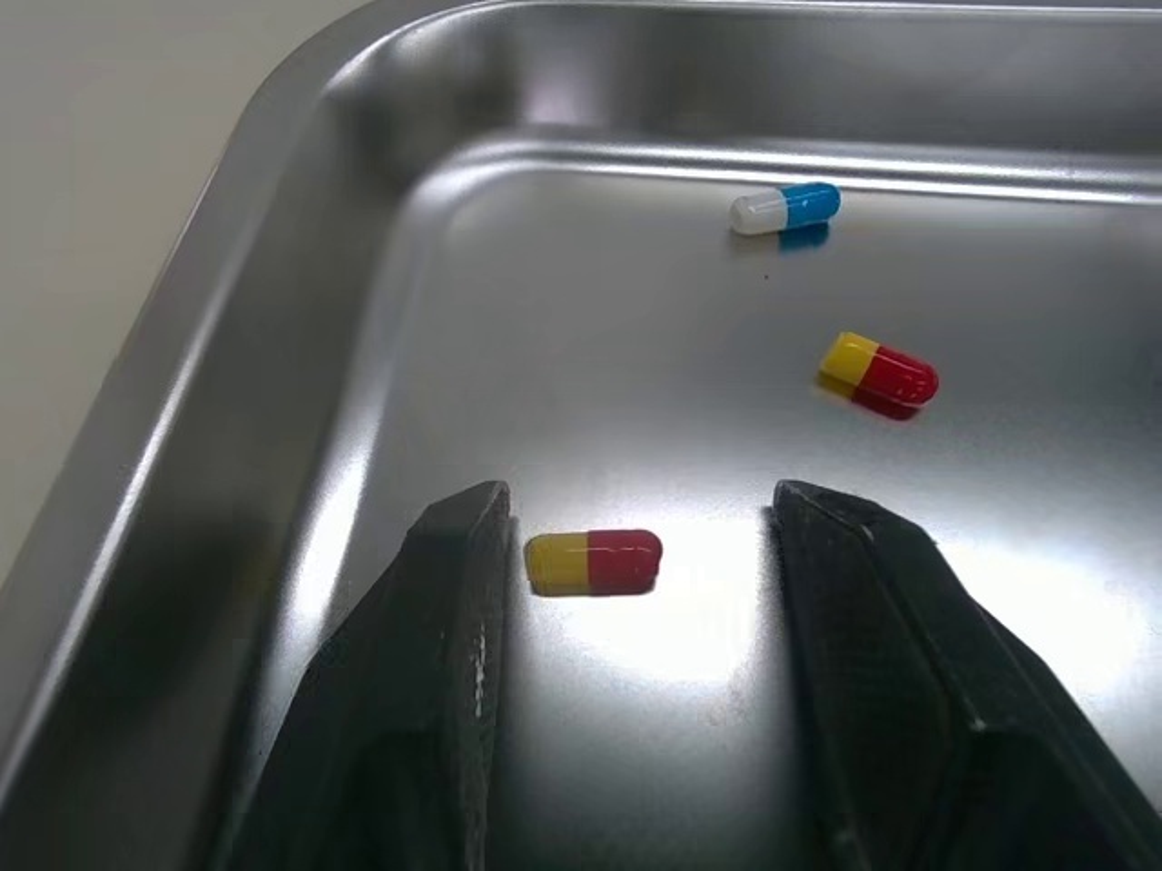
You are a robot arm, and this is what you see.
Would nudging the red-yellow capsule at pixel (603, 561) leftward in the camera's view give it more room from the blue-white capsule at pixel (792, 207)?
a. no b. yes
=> b.
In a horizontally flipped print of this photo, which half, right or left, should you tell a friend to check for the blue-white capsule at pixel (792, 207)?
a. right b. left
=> b.
